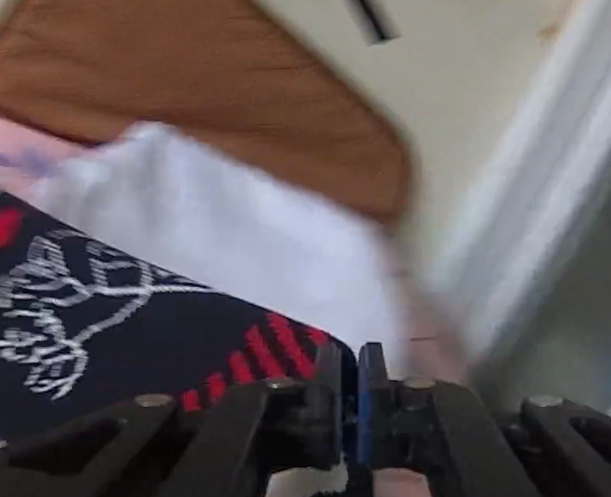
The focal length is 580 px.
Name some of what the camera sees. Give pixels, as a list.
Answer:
- white cloth (236,218)

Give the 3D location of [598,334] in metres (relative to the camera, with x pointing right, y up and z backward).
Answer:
(0.247, -0.074, -0.446)

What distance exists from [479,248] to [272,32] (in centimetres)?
26.2

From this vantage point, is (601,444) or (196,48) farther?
(196,48)

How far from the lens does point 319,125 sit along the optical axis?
0.450 meters

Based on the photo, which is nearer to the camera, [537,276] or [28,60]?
[28,60]

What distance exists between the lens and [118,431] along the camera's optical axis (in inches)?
3.32

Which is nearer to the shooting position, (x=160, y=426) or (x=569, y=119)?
(x=160, y=426)

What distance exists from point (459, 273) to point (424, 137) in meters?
0.131

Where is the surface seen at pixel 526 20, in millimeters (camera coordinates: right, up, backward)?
(191, 202, -460)

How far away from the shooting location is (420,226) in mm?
494

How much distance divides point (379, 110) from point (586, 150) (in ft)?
0.632

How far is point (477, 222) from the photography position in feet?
1.659

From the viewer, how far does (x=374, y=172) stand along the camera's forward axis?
47.2 cm

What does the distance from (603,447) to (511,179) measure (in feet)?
1.491

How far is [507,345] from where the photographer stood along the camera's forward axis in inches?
20.36

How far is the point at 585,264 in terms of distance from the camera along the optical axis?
0.470 m

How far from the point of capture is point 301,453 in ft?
0.319
